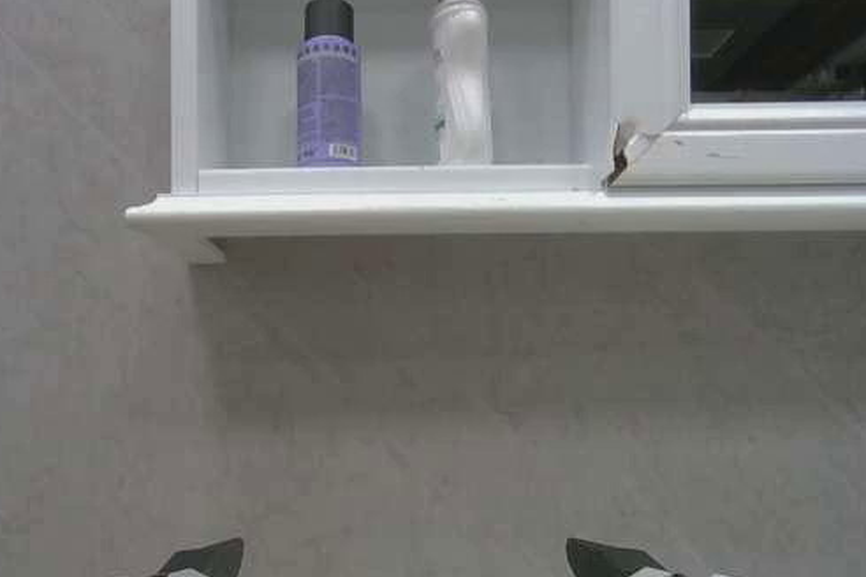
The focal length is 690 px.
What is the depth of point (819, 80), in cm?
45.6
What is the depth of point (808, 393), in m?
0.53
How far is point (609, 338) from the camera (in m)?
0.53
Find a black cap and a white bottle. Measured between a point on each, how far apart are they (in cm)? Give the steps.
Black cap: at (326, 13), depth ≈ 46.1 cm
White bottle: at (460, 23), depth ≈ 46.1 cm
Gap across the image ≈ 9.0 cm
Depth gap = 46.1 - 46.1 = 0.0 cm
Distance = √(gap across the image² + depth gap²) = √(9.0² + 0.0²) = 9.0 cm
